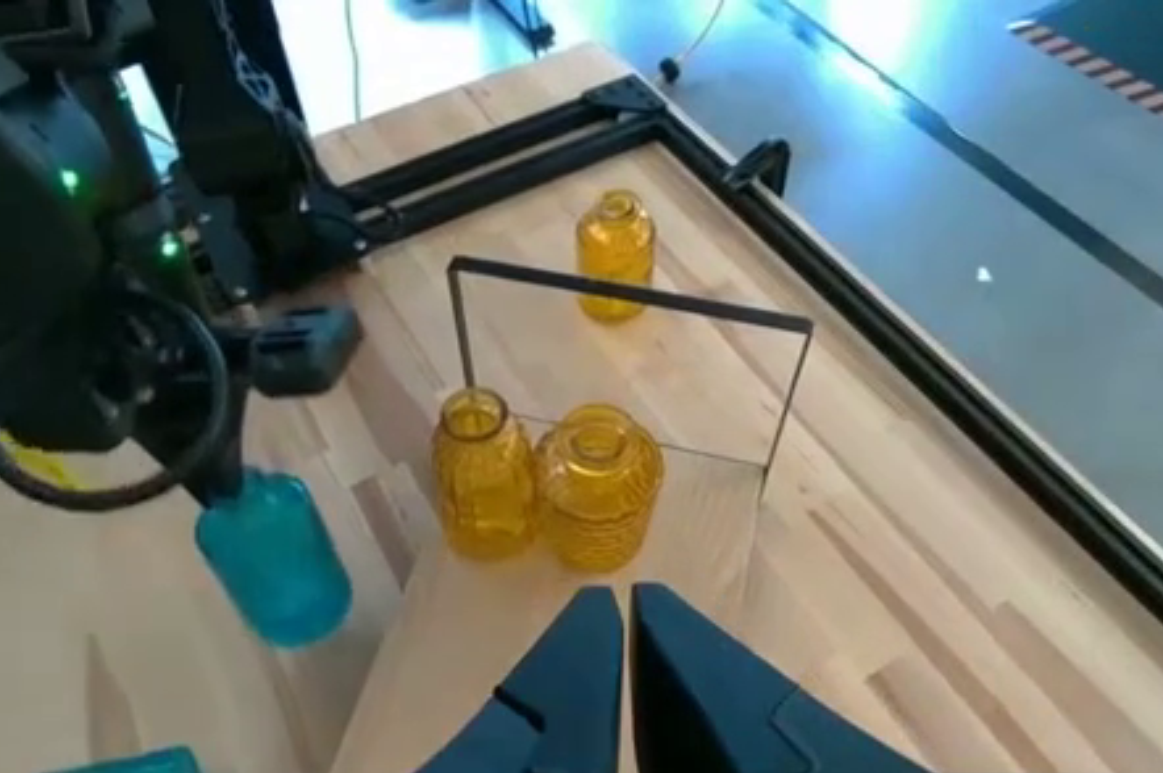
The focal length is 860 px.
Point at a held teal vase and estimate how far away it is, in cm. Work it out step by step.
Position in the image: (274, 558)
Opposite edges: (228, 591), (327, 527)
Apparent span = √((327 - 228)² + (591 - 527)²) = 118 px
Physical span ≈ 6.2 cm
Depth = focal length · physical span / apparent span = 860 · 6.2 / 118 = 45.2 cm
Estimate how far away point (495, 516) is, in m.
0.491
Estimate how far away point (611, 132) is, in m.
0.814
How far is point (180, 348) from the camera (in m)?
0.352
